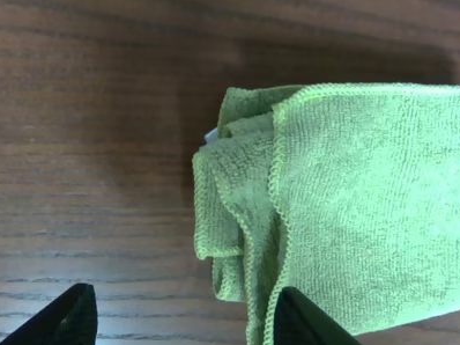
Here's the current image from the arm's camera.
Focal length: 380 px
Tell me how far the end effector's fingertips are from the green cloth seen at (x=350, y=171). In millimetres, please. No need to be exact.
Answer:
Approximately 108 millimeters.
